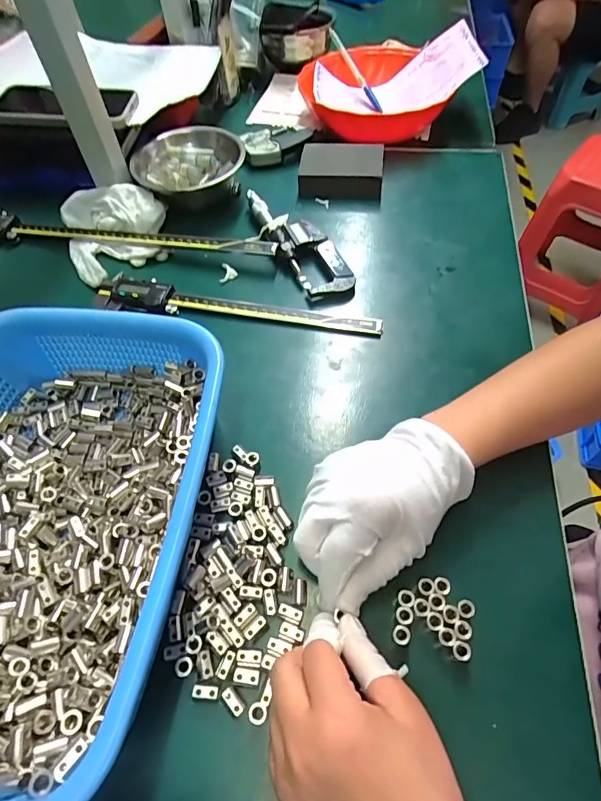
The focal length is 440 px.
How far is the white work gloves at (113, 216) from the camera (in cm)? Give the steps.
Opposite edges: (60, 212), (166, 212)
Physical size ≈ 11.5 cm
Size in pixels = 166 - 60 = 106 px
Distance from the camera = focal length · physical size / size in pixels = 440 · 11.5 / 106 = 47.7 cm
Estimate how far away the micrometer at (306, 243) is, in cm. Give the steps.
Opposite edges: (250, 188), (325, 296)
Physical size ≈ 13.6 cm
Size in pixels = √((325 - 250)² + (296 - 188)²) = 131 px
Distance from the camera = focal length · physical size / size in pixels = 440 · 13.6 / 131 = 45.7 cm
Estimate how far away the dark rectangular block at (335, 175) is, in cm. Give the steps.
Opposite edges: (298, 171), (383, 171)
Physical size ≈ 10.0 cm
Size in pixels = 383 - 298 = 85 px
Distance from the camera = focal length · physical size / size in pixels = 440 · 10.0 / 85 = 51.8 cm
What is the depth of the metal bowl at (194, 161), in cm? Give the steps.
Opposite edges: (130, 174), (243, 146)
Physical size ≈ 13.4 cm
Size in pixels = √((243 - 130)² + (174 - 146)²) = 116 px
Distance from the camera = focal length · physical size / size in pixels = 440 · 13.4 / 116 = 50.8 cm
